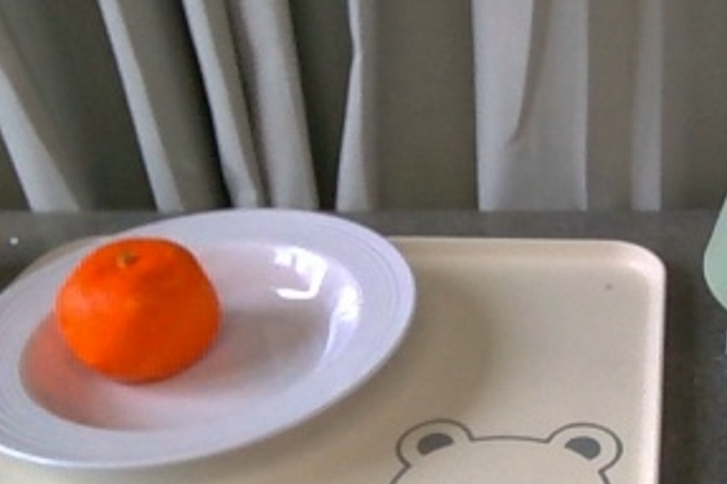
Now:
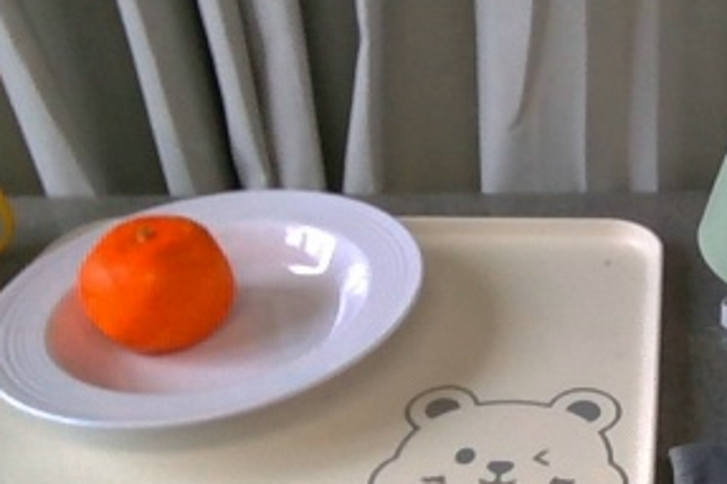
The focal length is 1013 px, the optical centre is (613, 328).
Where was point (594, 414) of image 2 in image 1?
[593, 451]
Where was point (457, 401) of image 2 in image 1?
[450, 436]
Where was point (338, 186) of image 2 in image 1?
[330, 202]
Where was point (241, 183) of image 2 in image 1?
[231, 199]
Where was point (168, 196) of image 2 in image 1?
[155, 212]
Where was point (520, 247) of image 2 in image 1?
[518, 268]
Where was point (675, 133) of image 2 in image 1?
[678, 149]
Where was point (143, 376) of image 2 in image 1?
[123, 408]
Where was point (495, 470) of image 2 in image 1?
out of view
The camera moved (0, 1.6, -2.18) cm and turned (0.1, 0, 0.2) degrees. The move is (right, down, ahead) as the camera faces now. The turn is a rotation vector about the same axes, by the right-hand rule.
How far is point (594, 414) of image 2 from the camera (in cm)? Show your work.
Match in image 1: (593, 451)
Lens distortion: small
With the camera's turn undone = (593, 451) rotated by (-0.1, 0, -0.2) degrees = (593, 453)
Parallax in y = 453 - 414 = 39 px
Pixels from centre = 453 - 328 = 125 px
Depth = (focal length * move down - pixels from centre * move ahead) / parallax = (1013 * 1.6 - 125 * (-2.18)) / 39 = (1620.8 - (-272.5)) / 39 = 1893.3 / 39 = 48.5 cm
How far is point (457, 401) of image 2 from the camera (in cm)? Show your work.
Match in image 1: (450, 436)
Lens distortion: small
With the camera's turn undone = (450, 436) rotated by (-0.1, 0, -0.2) degrees = (450, 438)
Parallax in y = 438 - 401 = 37 px
Pixels from centre = 438 - 328 = 110 px
Depth = (focal length * move down - pixels from centre * move ahead) / parallax = (1013 * 1.6 - 110 * (-2.18)) / 37 = (1620.8 - (-239.8)) / 37 = 1860.6 / 37 = 50.3 cm
